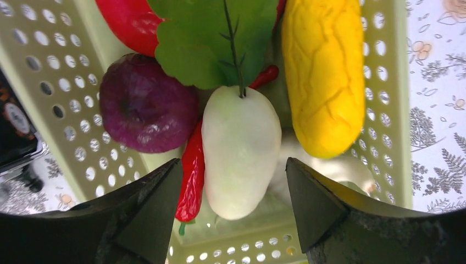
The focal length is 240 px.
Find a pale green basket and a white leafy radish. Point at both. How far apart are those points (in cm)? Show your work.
Pale green basket: pixel (60, 47), depth ≈ 16.1 cm
White leafy radish: pixel (242, 130), depth ≈ 15.4 cm
Difference in the image plane ≈ 13.7 cm
Depth difference = 16.1 − 15.4 = 0.7 cm
Distance = √(difference in the image plane² + depth difference²) = √(13.7² + 0.7²) = 13.7 cm
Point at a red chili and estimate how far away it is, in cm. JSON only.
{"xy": [189, 201], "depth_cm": 19.9}
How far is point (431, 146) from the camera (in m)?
0.234
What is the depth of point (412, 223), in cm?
4.3
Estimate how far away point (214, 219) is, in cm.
25.8
